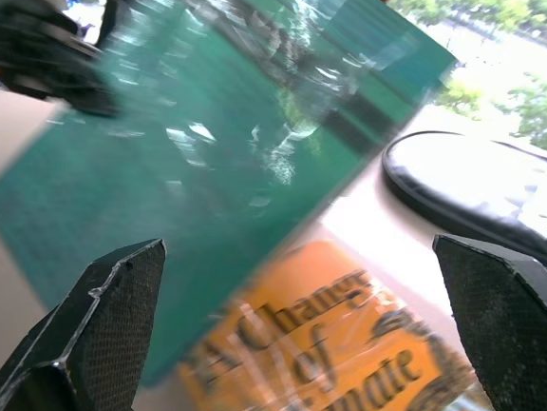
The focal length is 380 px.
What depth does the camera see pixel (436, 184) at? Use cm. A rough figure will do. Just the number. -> 39
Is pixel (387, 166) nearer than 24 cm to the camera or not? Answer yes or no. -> No
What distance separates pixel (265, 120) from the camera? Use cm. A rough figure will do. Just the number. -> 19
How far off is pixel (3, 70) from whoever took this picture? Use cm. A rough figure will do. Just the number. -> 21
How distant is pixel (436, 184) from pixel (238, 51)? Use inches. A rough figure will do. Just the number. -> 11
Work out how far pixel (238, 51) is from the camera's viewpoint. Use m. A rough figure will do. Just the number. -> 0.20
